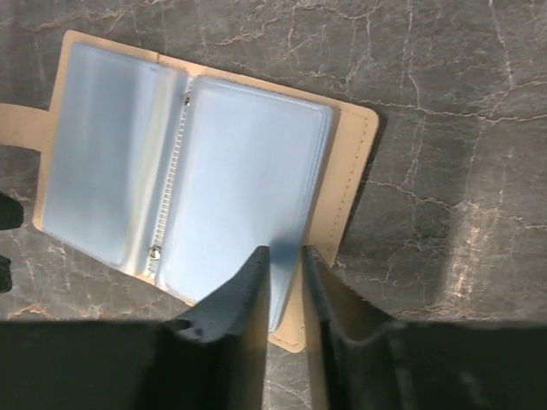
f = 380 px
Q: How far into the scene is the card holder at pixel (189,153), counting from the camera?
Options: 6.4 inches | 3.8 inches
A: 6.4 inches
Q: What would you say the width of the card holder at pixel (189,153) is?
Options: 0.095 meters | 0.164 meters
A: 0.095 meters
